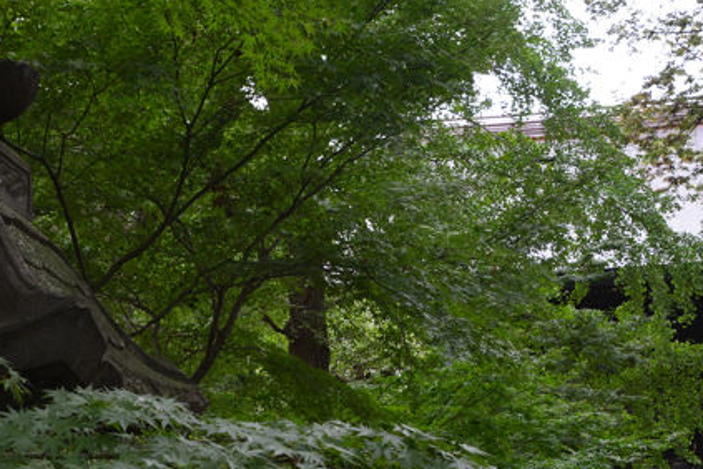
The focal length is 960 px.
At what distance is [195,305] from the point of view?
769cm

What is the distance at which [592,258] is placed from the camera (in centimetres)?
1080

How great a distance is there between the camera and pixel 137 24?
576 centimetres

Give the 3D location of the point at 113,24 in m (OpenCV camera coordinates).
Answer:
(-1.45, -1.29, 5.73)

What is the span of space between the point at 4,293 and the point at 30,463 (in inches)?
32.8

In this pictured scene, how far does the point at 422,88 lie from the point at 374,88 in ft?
1.34

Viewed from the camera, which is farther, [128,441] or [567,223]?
[567,223]

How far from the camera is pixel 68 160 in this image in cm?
635

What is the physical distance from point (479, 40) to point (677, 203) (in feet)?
17.7

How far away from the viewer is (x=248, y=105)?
6.60 metres

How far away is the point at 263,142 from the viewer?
21.0ft

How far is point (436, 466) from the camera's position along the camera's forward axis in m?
2.95

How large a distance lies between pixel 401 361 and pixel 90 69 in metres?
3.59

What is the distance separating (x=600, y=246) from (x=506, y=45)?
4275mm

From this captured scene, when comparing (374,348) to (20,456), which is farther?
(374,348)

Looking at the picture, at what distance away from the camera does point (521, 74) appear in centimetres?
926

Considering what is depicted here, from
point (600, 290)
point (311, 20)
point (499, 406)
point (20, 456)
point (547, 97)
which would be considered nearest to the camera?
point (20, 456)

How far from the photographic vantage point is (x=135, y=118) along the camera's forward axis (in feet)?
20.3

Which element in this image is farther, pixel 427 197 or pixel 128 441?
pixel 427 197

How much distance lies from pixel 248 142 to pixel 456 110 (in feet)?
5.23

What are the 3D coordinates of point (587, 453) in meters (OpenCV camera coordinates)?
(1.64, 1.56, 7.28)

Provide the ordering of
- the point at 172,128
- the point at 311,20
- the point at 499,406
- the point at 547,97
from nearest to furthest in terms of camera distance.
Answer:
the point at 311,20 → the point at 172,128 → the point at 499,406 → the point at 547,97

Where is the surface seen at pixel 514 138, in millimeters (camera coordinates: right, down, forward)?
(1550, -940, 9859)
